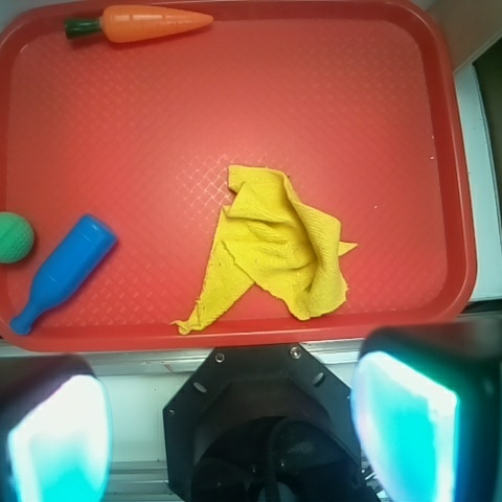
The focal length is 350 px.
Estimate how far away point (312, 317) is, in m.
0.283
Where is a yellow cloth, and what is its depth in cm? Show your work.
Pixel: (282, 246)
Endpoints: (213, 246), (346, 293)
Apparent size = √((346 - 213)² + (293 - 246)²) = 141 px
Physical size ≈ 11.2 cm
Depth = focal length · physical size / apparent size = 350 · 11.2 / 141 = 27.8 cm
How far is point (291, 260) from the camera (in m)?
0.273
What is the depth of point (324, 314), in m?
0.285
